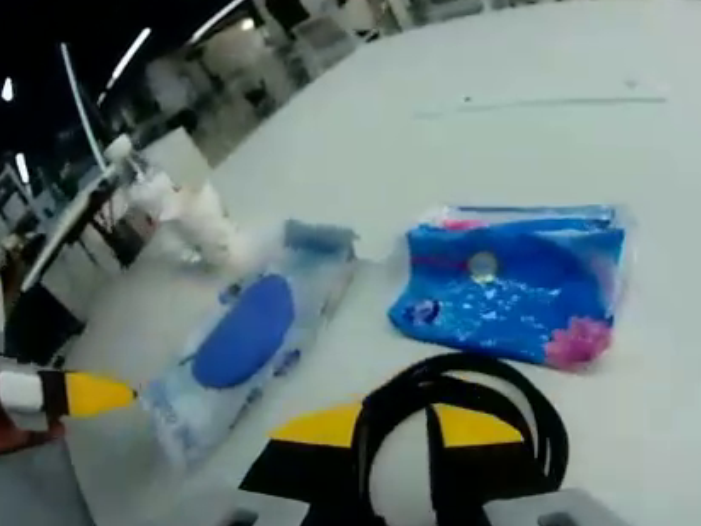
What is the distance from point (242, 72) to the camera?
3620 millimetres

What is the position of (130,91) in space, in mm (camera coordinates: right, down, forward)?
(-2847, -2063, 3536)

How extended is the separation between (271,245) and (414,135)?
7.75 inches

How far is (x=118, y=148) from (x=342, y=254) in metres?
0.29

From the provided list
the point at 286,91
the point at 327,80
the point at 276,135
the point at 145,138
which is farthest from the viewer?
the point at 145,138

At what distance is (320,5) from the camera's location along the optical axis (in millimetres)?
2673

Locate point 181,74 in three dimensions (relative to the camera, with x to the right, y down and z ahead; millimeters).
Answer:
(-2147, -2246, 3630)

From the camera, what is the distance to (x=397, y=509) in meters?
0.14

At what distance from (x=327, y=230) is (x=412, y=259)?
0.08 metres

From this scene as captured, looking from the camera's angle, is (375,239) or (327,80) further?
(327,80)

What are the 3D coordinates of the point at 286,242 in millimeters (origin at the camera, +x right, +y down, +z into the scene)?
(-56, -17, 315)

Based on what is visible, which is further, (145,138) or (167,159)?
(145,138)

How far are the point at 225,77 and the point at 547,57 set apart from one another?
13.662ft

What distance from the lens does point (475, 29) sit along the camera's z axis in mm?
623

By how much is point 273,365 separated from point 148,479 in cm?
15.2

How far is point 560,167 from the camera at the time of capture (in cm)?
23.7

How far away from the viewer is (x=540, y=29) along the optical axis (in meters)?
0.48

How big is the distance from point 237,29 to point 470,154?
13.810 feet

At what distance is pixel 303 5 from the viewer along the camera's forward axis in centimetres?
246.7

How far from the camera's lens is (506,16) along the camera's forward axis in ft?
2.08

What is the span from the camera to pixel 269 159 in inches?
21.63

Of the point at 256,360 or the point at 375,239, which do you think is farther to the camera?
the point at 375,239

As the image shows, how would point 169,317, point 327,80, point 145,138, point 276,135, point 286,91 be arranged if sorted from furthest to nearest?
point 145,138 → point 286,91 → point 327,80 → point 276,135 → point 169,317
